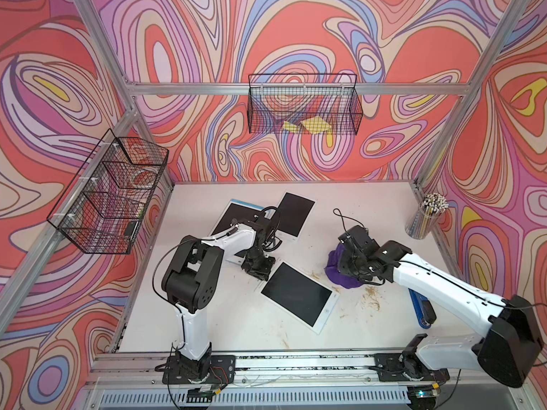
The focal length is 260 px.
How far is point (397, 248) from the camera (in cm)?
58.3
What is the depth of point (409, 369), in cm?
67.2
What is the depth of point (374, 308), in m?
0.86
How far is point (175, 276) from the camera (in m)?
0.53
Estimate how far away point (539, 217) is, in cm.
67.9
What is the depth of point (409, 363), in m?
0.66
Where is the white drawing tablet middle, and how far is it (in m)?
(293, 210), 1.134 m
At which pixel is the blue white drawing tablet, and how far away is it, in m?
(243, 211), 1.127 m
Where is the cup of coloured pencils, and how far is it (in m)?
(421, 222), 0.970 m
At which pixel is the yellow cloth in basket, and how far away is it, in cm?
(316, 125), 92.6 cm
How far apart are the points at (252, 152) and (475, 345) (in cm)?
96.2
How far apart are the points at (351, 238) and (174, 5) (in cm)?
81.9
